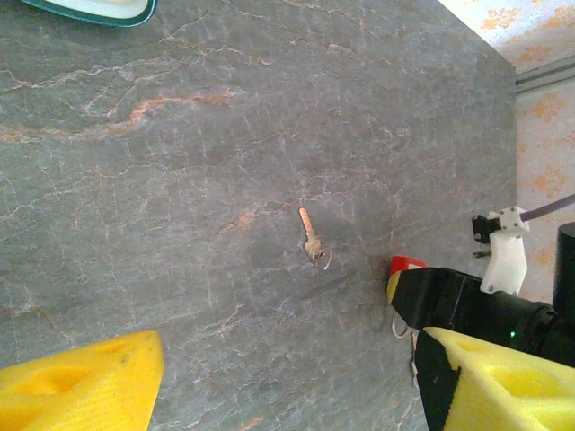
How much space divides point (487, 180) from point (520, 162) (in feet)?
0.61

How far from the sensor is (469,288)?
0.30 meters

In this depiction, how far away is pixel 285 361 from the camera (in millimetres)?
313

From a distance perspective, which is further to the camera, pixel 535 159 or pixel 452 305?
pixel 535 159

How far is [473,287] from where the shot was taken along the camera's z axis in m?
0.30

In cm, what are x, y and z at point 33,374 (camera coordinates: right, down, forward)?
(-5.0, 3.2, 7.0)

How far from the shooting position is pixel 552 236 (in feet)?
2.04

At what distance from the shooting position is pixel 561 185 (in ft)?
2.06

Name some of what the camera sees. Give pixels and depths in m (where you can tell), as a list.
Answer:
- key (314, 243): 0.338 m
- padlock (406, 262)

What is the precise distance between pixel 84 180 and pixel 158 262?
7.3cm

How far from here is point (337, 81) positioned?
0.37 m

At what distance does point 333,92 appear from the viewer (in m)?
0.36

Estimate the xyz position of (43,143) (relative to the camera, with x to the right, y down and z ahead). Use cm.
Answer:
(-14.6, -4.5, 21.3)

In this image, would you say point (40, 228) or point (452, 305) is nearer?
point (40, 228)

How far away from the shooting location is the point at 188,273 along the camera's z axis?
26.4cm

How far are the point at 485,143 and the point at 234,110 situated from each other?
1.510ft

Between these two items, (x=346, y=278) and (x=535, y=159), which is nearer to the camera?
(x=346, y=278)

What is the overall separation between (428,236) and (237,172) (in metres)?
0.28
